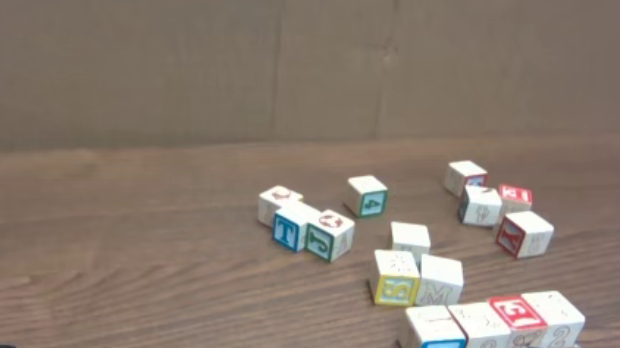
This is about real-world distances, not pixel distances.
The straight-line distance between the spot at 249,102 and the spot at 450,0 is 28.2 cm.
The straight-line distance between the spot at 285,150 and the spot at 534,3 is 37.5 cm.
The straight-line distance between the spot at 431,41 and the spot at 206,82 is 29.5 cm.
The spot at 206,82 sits 59.0 cm from the camera.
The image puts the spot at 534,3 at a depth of 66.6 cm.
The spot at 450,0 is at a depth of 63.3 cm.
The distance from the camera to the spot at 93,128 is 57.4 cm.
